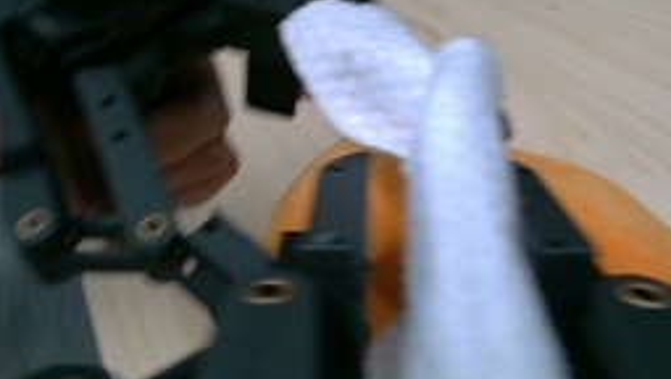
Query: Quick one: the white wipe at (467, 288) nearer the lens than the spot at pixel (248, 253)?
Result: yes
Query: Estimate depth: the spot at pixel (514, 306). In metres, please. Digits only.
Result: 0.069
Query: 0.7 m: is the spot at pixel (259, 211) farther than that from the camera?
Result: no
Query: How far off is the spot at pixel (440, 201) from whoever took this picture? In metres, please. Digits only.
Result: 0.082
Query: camera to the spot at pixel (467, 196) distance pls
In metres, please. Digits only.
Result: 0.081
Query: Which is farther away in this picture, the spot at pixel (480, 206) or the spot at pixel (151, 43)?
Result: spot at pixel (151, 43)
